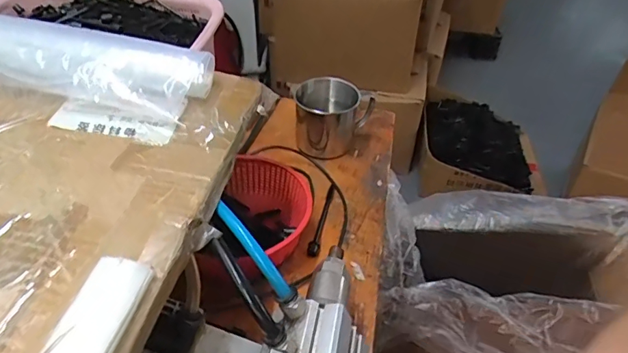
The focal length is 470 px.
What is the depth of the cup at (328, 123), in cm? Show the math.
Edge pixels: (292, 98), (375, 98)
Actual span ≈ 9.5 cm
Span in the image = 375 − 292 = 83 px
Distance from the camera = focal length × actual span ÷ span in the image = 470 × 9.5 ÷ 83 = 53.8 cm
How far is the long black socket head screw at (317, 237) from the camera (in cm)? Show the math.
Edge pixels: (330, 185), (311, 257)
Actual span ≈ 7.3 cm
Span in the image = √((330 − 311)² + (257 − 185)²) = 74 px
Distance from the camera = focal length × actual span ÷ span in the image = 470 × 7.3 ÷ 74 = 46.4 cm
